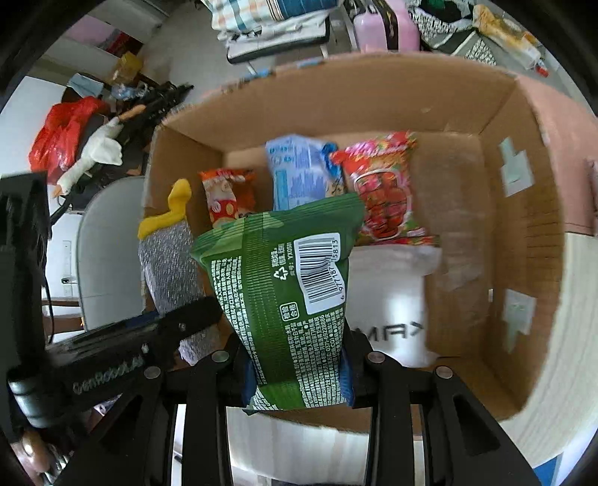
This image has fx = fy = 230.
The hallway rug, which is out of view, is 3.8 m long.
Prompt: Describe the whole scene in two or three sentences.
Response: A black gripper holds a green packet above an open cardboard box. Inside the box are other colorful packets, a white package and a gray plush-like item with a yellow top. Around it is a cluttered room with a pale chair, a red plastic bag and various other belongings.

Prompt: The spot at pixel <267, 308> — depth? Use a full sentence.
Response: Along the camera's viewing axis, the spot at pixel <267, 308> is 82 mm out.

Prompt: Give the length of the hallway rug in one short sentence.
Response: The hallway rug is 3.8 m long.

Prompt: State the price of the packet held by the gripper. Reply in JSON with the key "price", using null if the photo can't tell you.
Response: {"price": null}

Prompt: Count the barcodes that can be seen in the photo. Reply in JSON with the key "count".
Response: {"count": 1}

